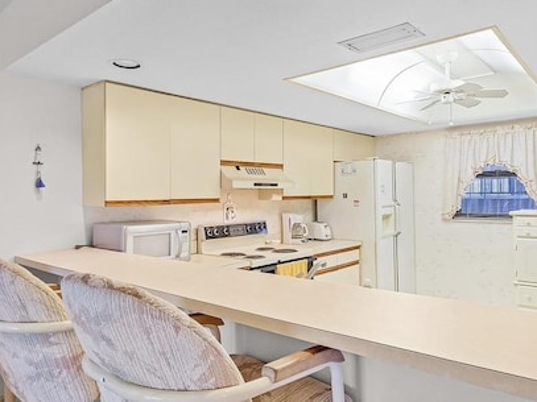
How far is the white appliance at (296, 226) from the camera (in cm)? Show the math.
Edge pixels: (295, 213), (295, 244)
Actual span ~ 32.1 cm
Apparent span = 244 - 213 = 31 px
Focal length ~ 420 px
Distance from the camera = focal length * actual span / apparent span = 420 * 32.1 / 31 = 434.9 cm
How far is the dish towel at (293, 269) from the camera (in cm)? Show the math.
Edge pixels: (275, 268), (308, 268)
Actual span ~ 26.8 cm
Apparent span = 308 - 275 = 33 px
Distance from the camera = focal length * actual span / apparent span = 420 * 26.8 / 33 = 341.1 cm
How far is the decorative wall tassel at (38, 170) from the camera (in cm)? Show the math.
Edge pixels: (37, 144), (42, 191)
Actual span ~ 29.0 cm
Apparent span = sqrt((42 - 37)**2 + (191 - 144)**2) = 47 px
Distance from the camera = focal length * actual span / apparent span = 420 * 29.0 / 47 = 259.1 cm
